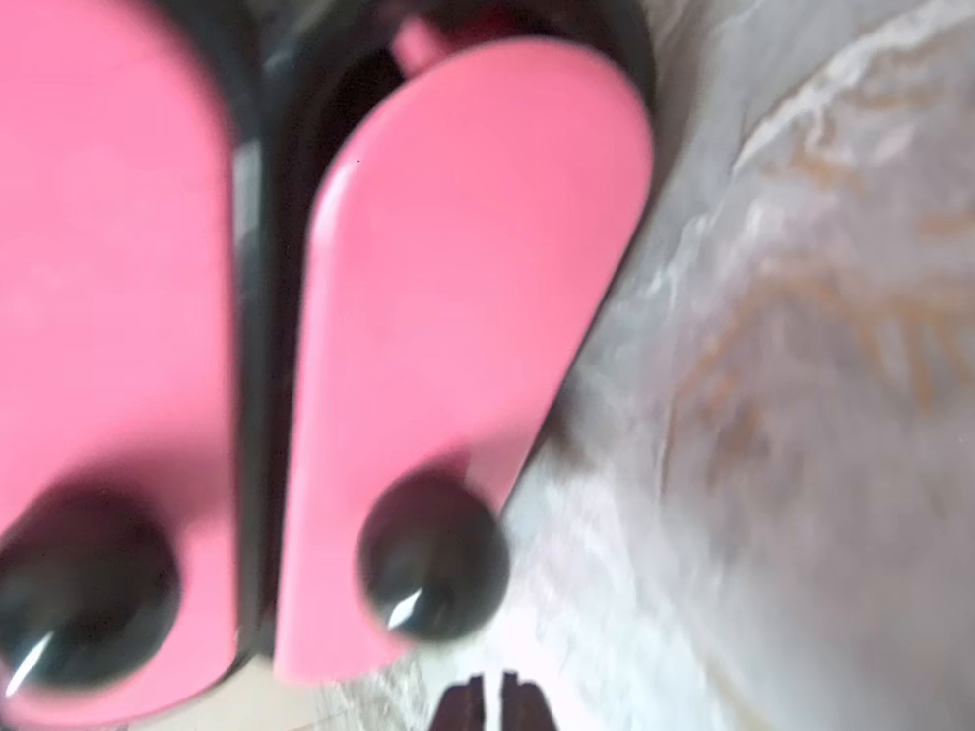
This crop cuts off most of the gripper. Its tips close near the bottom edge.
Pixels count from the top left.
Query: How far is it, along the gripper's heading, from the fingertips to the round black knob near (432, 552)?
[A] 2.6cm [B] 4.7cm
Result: [A]
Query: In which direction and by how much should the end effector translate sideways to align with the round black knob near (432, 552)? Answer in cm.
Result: 1.2cm to the left
